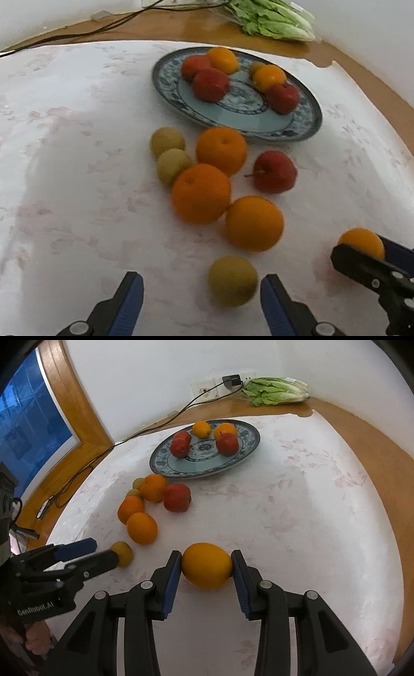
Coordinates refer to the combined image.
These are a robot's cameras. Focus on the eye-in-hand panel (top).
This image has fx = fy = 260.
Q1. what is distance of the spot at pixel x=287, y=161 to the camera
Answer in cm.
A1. 17.5 centimeters

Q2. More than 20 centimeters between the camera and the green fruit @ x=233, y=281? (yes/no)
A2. No

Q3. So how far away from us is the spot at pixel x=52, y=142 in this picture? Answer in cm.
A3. 18.0 centimeters

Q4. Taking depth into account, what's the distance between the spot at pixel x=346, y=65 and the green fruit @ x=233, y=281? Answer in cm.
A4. 58.0 centimeters

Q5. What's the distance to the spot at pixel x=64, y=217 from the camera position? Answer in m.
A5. 0.141 meters

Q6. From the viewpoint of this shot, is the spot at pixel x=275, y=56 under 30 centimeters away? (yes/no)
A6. No

